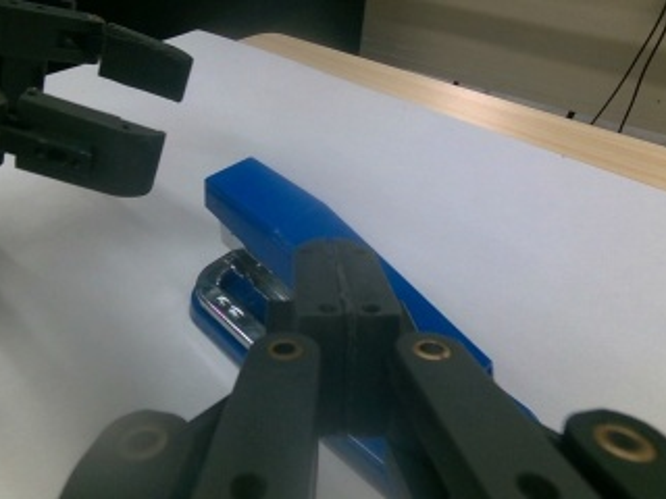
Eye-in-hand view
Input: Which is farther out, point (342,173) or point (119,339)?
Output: point (342,173)
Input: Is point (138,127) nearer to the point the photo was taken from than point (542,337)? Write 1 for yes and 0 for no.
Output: 1
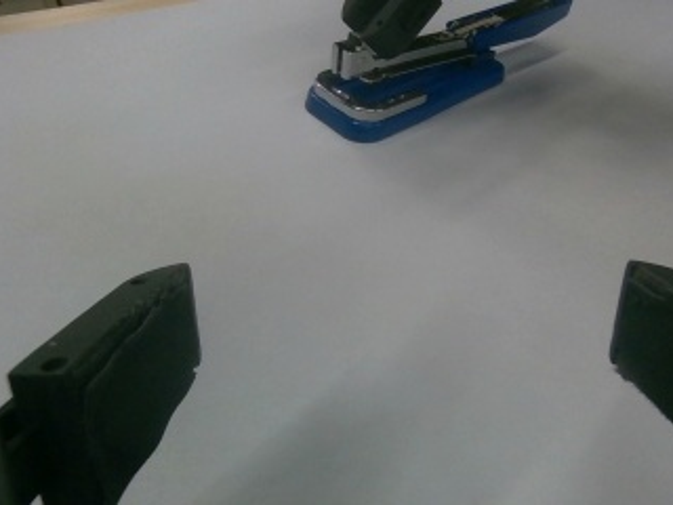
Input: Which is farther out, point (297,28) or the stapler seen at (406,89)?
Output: point (297,28)
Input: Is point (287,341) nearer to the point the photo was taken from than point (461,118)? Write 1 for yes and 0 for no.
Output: 1
